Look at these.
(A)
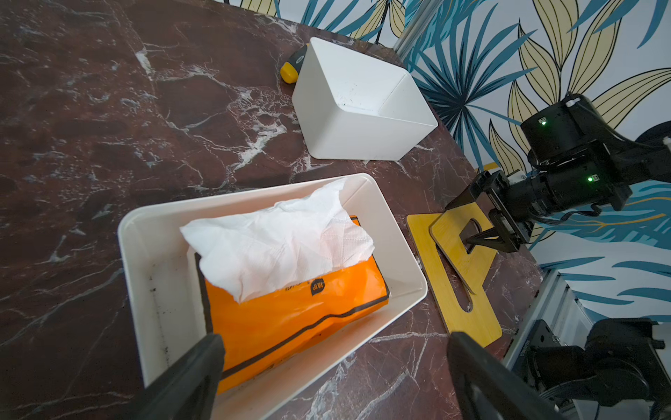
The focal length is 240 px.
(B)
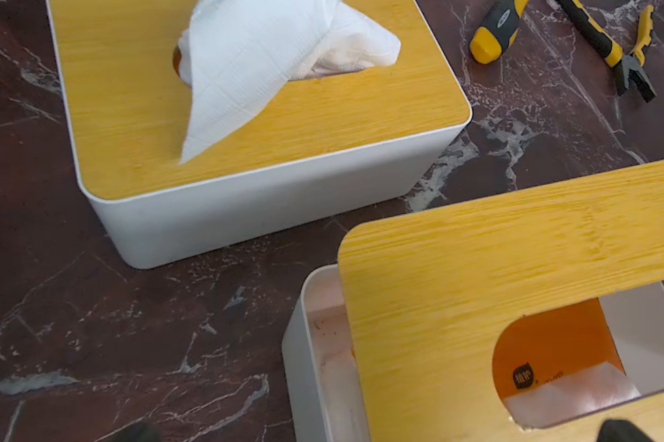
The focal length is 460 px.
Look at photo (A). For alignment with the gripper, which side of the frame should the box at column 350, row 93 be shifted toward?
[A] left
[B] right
A
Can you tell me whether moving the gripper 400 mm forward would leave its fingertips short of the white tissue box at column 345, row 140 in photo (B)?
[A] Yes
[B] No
B
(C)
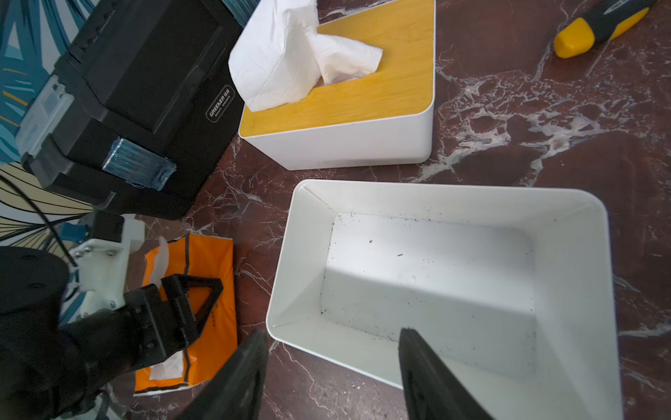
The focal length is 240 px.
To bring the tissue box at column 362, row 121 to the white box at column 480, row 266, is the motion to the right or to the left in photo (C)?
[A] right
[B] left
A
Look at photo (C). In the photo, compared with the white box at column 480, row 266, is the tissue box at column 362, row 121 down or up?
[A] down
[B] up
B
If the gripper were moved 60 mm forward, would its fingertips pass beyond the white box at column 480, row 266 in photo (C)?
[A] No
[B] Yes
A
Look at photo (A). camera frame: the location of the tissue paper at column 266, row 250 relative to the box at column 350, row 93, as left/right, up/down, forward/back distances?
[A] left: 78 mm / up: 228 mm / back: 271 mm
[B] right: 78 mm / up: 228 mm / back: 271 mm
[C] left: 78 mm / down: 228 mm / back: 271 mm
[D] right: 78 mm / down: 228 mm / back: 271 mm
C
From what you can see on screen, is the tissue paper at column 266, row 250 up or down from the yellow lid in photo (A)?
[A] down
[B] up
A
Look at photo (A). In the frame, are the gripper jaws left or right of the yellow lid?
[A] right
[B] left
A
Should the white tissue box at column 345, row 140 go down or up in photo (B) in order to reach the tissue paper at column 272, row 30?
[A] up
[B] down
A
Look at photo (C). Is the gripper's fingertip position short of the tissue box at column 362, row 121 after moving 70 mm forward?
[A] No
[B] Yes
B
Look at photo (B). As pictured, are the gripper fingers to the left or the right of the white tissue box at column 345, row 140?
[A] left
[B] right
B
